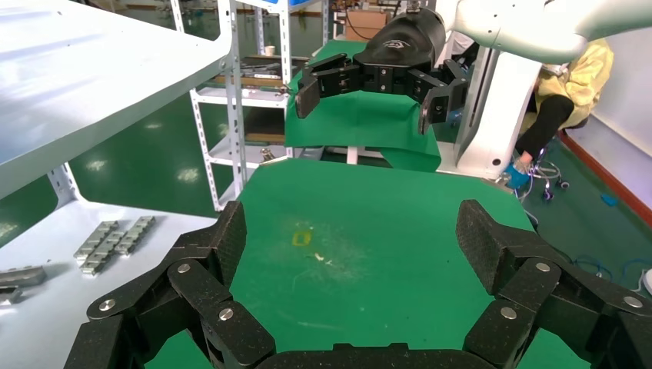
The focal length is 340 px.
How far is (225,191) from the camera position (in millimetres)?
2183

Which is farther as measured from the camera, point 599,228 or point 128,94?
point 599,228

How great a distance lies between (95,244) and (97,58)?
41.3 centimetres

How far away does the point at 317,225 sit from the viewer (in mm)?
633

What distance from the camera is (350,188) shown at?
2.432 ft

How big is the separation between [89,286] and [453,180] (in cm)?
80.2

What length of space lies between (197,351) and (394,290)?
29.0 centimetres

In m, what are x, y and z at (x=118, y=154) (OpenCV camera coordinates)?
(-1.626, -0.270, 2.597)

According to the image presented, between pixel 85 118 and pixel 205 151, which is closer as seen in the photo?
pixel 85 118

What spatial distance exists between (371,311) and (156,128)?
307.2 centimetres

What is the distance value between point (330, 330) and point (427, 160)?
3.678 feet

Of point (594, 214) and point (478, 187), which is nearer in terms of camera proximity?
point (478, 187)

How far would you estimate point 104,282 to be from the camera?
64.5 cm

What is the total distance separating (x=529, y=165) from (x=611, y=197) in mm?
1224

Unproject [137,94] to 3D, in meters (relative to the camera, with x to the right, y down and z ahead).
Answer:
(-0.228, -0.113, 0.400)

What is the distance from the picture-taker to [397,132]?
1455mm

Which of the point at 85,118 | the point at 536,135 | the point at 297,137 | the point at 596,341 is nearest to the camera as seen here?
the point at 596,341

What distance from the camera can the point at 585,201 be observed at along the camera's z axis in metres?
2.523

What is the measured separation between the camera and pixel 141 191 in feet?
7.291

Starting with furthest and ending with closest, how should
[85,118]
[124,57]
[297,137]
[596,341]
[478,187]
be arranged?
[297,137] > [478,187] > [124,57] > [85,118] > [596,341]

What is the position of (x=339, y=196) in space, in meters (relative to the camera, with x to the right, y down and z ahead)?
(0.027, 0.017, 0.717)

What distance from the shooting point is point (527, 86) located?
5.929 ft

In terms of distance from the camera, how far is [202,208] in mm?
2109
